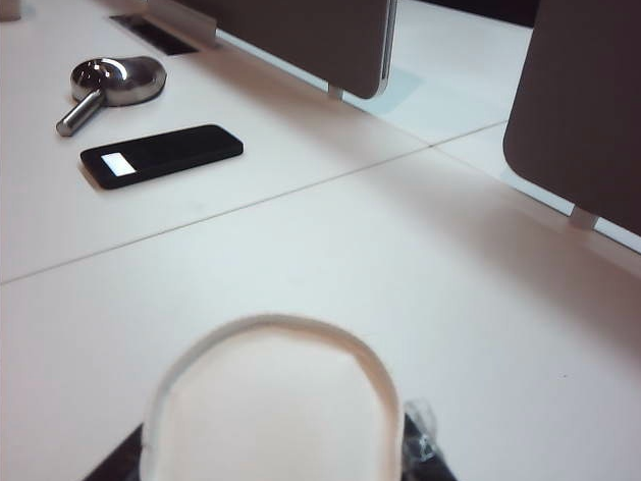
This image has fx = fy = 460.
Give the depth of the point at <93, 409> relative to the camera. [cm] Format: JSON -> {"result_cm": 27.8}
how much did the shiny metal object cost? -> i can't tell its price from a photo.
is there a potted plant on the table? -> no, there isn't one
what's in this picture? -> a white desk with grey divider panels, a shiny metal scoop-like object and a black phone-like device on it, and a pale rounded part of what looks like the gripper at the bottom.
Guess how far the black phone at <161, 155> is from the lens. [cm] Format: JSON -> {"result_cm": 51.6}
